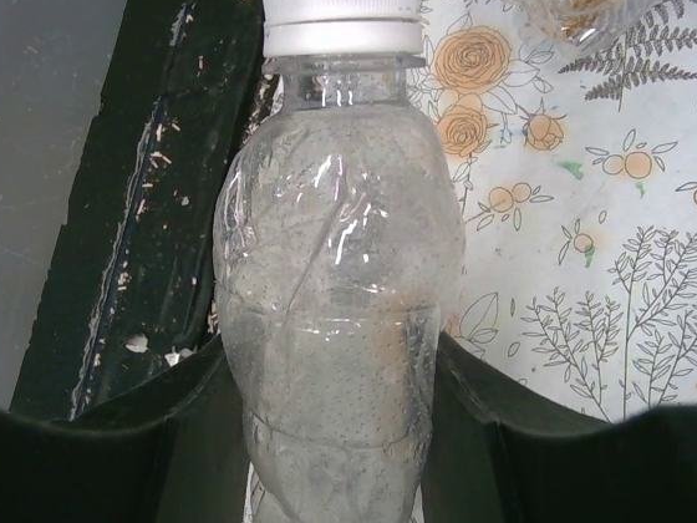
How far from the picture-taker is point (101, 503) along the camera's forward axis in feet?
0.174

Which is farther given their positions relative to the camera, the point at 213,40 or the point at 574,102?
the point at 213,40

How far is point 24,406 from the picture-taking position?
0.306 meters

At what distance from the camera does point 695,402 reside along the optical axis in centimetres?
19.5

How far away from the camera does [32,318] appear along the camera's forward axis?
0.321 m

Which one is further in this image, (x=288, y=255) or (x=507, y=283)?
(x=507, y=283)

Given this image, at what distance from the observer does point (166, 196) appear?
31.1cm

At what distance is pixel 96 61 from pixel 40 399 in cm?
24.1

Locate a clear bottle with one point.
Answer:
[335, 316]

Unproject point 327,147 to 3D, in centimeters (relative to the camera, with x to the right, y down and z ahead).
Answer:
(-0.4, -2.1, 8.8)

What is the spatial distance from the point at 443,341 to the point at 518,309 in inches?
4.78

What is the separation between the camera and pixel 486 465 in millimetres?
67

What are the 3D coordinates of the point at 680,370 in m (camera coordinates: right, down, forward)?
(0.135, 0.044, 0.199)

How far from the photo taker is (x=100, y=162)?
0.331 metres

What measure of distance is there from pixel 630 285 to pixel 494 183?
7.6 centimetres

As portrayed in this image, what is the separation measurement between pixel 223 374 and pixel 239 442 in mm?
20

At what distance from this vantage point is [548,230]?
0.227 meters

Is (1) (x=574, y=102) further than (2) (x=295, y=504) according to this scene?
Yes
